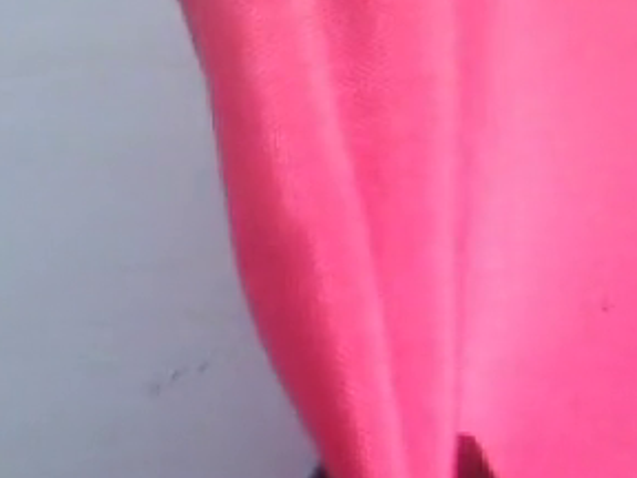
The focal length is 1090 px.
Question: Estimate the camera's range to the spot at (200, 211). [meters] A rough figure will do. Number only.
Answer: 0.23

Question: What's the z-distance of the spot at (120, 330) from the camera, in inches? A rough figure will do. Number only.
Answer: 9

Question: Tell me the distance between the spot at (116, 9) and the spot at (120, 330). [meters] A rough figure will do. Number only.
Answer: 0.07

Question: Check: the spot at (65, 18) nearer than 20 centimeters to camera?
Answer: no

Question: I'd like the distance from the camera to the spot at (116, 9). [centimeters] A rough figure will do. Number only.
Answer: 25

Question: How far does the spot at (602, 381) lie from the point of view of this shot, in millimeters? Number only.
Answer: 204

